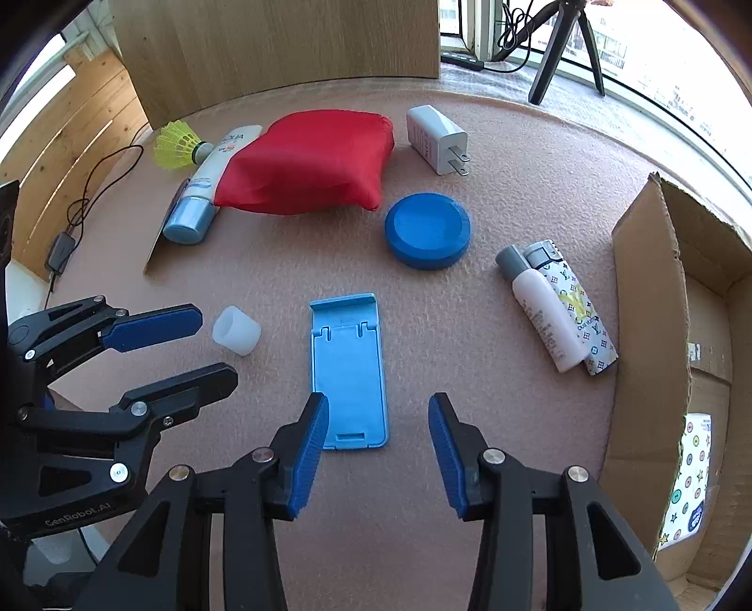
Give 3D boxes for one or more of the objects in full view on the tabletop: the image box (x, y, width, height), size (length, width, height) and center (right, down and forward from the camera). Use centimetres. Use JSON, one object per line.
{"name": "small white bottle", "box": [496, 245, 93, 127], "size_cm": [7.0, 1.8, 2.0], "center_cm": [8.3, 0.0, 13.3]}

